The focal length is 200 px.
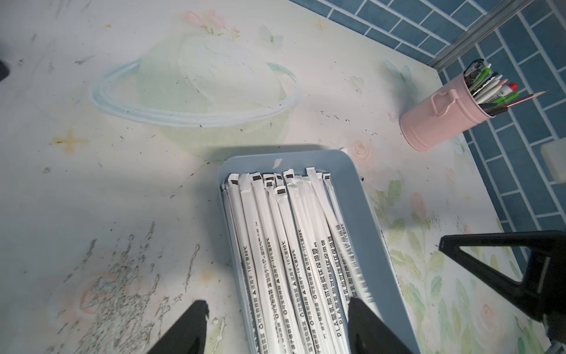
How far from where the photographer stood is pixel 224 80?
0.896 feet

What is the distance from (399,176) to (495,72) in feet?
0.746

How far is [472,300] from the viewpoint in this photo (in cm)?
35.6

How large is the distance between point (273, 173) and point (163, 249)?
0.460 feet

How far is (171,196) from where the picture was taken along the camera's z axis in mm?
204

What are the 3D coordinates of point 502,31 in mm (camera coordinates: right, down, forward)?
(585, -384, 516)

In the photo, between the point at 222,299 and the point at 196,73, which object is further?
the point at 196,73

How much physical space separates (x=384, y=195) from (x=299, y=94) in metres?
0.214

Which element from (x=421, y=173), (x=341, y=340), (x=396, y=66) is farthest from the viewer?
(x=396, y=66)

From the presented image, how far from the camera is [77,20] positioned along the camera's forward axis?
218mm

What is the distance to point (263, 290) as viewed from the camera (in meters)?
0.198

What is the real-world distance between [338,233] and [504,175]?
22.55 inches

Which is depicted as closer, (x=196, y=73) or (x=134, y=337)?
(x=134, y=337)

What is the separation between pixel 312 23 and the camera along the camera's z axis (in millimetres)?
406

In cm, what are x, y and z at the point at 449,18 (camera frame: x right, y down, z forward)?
(44.9, -41.6, 51.5)

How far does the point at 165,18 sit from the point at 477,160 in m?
0.787

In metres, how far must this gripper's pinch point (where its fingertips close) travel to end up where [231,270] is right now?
0.124

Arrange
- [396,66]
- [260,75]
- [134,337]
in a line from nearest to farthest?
1. [134,337]
2. [260,75]
3. [396,66]

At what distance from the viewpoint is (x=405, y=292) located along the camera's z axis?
0.295 meters

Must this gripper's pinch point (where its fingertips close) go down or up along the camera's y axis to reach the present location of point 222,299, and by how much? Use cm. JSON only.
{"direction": "down", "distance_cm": 5.0}

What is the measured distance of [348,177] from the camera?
0.898 feet

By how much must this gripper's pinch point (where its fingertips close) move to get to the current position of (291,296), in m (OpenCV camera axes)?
(0.016, 0.058, 0.120)

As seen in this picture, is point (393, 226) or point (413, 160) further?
point (413, 160)

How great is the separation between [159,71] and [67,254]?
20.0cm

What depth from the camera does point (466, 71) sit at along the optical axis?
0.337m

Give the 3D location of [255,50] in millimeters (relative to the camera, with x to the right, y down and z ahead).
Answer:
(-33, -206, 316)

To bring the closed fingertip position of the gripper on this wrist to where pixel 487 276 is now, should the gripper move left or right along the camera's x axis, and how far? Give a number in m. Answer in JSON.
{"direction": "right", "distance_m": 0.186}
